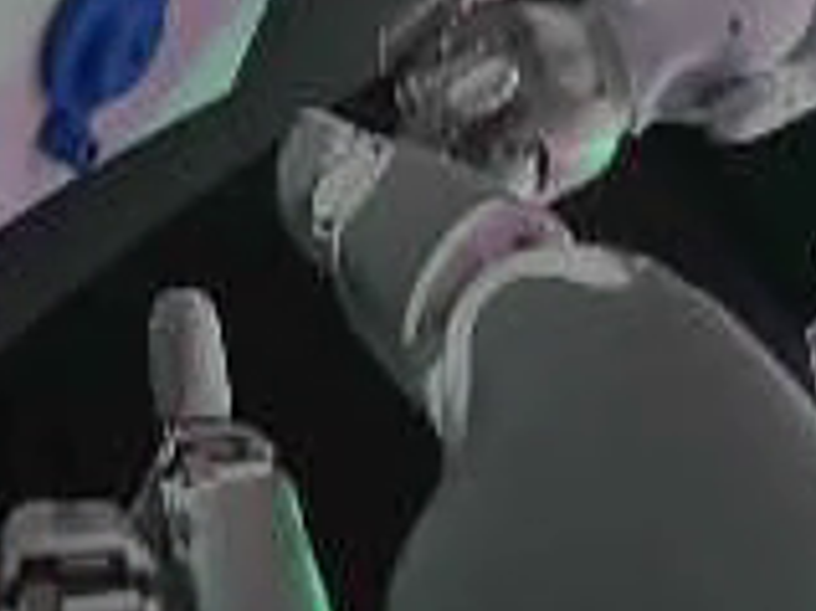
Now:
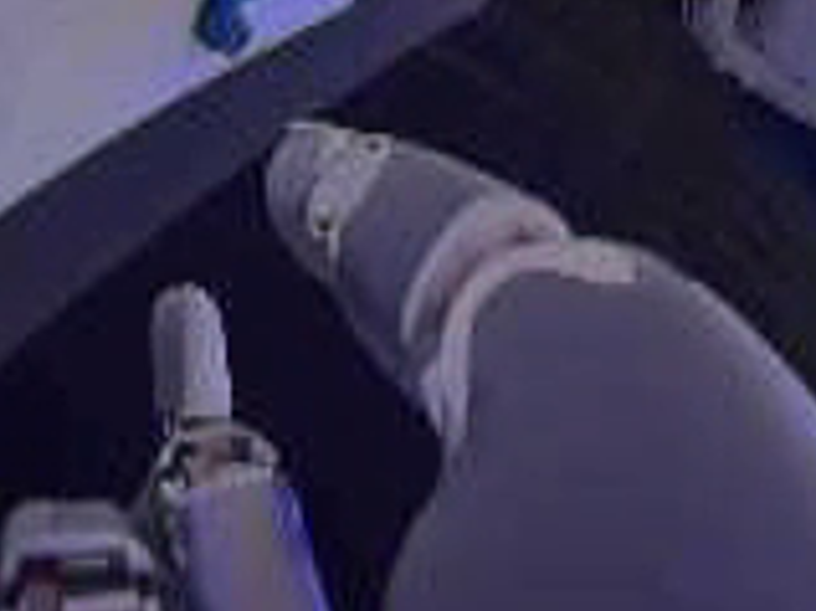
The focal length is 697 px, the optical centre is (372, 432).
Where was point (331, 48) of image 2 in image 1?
[205, 141]
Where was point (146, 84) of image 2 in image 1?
out of view
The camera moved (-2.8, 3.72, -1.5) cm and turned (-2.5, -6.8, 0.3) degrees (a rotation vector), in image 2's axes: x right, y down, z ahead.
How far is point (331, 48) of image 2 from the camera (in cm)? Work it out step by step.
Same point in image 1: (205, 141)
Lens distortion: too large to triangulate
Depth ≈ 45.8 cm
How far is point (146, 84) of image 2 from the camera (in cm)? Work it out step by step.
Same point in image 1: out of view, so can't triangulate
Depth ≈ 28.0 cm
